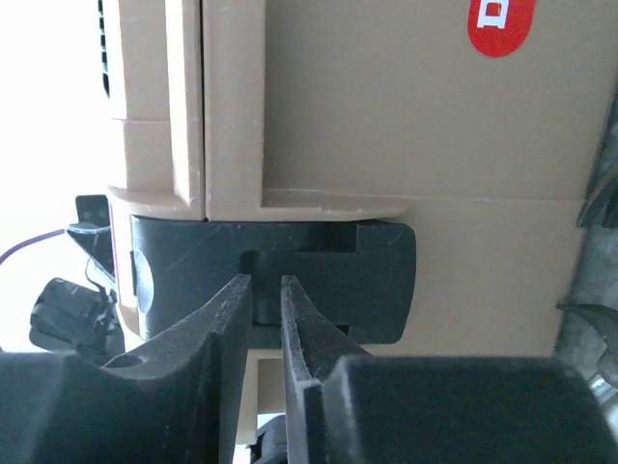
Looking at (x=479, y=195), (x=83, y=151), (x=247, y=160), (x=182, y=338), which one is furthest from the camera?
(x=83, y=151)

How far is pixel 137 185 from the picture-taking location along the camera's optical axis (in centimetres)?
16.5

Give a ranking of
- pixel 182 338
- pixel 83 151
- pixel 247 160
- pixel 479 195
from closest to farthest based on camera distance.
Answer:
pixel 182 338
pixel 247 160
pixel 479 195
pixel 83 151

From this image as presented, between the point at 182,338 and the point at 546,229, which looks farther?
the point at 546,229

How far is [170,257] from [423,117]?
110 mm

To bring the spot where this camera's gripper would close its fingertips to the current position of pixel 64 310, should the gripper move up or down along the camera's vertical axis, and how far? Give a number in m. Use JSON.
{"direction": "down", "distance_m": 0.061}

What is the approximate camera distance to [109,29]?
157 mm

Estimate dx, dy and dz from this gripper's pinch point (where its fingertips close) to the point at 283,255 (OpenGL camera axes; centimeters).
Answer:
(0.7, 0.9, -0.6)

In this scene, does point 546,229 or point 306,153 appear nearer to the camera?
point 306,153

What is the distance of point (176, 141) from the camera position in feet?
0.495

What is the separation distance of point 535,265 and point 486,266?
25 millimetres

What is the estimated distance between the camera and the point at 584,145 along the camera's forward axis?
184 millimetres

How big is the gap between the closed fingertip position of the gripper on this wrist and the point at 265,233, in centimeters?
1.8

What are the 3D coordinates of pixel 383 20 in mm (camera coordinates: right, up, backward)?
(27, 76, -152)

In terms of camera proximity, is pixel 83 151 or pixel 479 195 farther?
pixel 83 151

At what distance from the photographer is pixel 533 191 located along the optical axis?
184mm

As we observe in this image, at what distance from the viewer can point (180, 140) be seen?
5.82 inches

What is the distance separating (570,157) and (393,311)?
0.329 ft

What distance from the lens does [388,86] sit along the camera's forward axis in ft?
0.521

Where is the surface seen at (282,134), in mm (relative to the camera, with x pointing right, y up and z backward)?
(-10, 36, -157)

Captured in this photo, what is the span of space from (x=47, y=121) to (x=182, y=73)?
2.263 feet

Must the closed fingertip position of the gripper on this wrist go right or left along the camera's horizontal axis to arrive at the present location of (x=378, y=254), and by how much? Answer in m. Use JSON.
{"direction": "right", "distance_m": 0.043}

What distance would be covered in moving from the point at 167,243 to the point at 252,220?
0.032m

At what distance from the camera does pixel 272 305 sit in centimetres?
15.7

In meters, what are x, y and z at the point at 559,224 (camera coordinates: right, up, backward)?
(0.110, 0.003, -0.192)

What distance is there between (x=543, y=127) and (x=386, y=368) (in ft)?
0.581

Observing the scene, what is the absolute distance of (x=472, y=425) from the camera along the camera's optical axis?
31 millimetres
